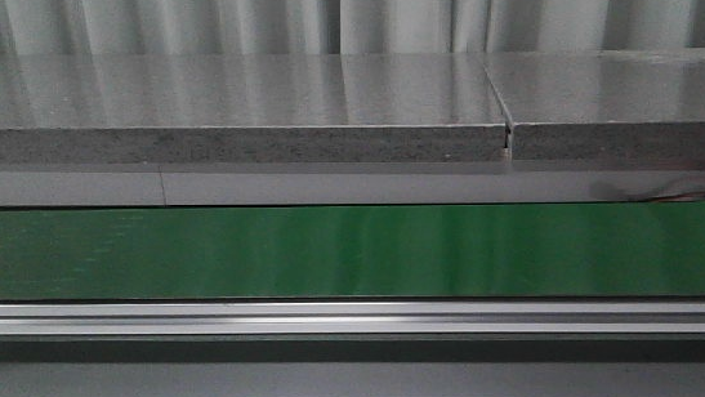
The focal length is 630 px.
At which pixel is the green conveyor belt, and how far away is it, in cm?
(641, 248), 41.4 cm
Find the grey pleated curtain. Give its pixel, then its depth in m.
(48, 8), 1.273 m
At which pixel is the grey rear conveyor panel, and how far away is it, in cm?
(246, 184), 68.9 cm
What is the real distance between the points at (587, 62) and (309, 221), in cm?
94.2
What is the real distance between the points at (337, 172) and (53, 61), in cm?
94.3
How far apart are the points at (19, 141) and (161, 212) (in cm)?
29.4
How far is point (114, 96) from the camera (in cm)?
130.6
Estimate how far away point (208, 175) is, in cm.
68.6
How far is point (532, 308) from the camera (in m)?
0.362
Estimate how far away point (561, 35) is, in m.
1.247
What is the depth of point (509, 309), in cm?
36.3
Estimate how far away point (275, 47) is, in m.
1.295
